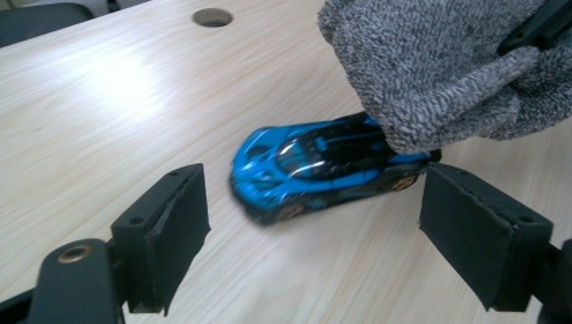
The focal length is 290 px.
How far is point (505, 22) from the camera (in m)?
0.15
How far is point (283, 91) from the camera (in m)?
0.29
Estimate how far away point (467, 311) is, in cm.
17.6
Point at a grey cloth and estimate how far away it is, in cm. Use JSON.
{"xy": [445, 92], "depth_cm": 14.5}
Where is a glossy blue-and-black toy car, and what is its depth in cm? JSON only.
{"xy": [308, 166], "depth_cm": 19.6}
